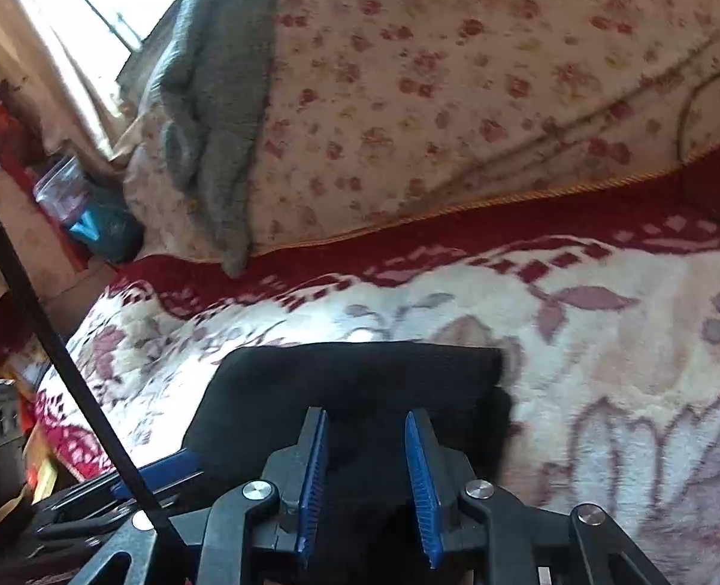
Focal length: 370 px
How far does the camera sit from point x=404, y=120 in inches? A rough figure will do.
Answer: 17
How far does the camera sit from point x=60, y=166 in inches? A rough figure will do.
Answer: 33
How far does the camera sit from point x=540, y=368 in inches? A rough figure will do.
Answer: 8
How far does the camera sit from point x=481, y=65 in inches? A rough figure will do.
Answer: 14
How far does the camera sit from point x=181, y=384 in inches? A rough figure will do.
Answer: 17
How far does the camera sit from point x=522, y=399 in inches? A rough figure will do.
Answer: 8
